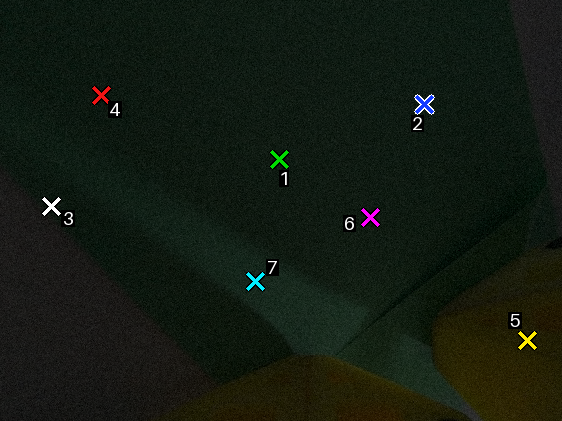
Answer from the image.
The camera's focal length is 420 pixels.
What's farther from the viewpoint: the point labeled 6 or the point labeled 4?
Looks like the point labeled 6.

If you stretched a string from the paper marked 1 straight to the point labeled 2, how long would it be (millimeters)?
roughly 35 mm

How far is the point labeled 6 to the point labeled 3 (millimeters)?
Close to 59 mm.

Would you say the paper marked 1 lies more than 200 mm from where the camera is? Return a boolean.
False

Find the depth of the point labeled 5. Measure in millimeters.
It's 77 mm away.

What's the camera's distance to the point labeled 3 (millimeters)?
I'd say 63 mm.

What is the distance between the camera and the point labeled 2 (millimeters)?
That's 87 mm.

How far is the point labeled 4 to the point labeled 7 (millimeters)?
Around 42 mm, point to point.

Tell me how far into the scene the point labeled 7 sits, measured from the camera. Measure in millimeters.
Looks like 81 mm.

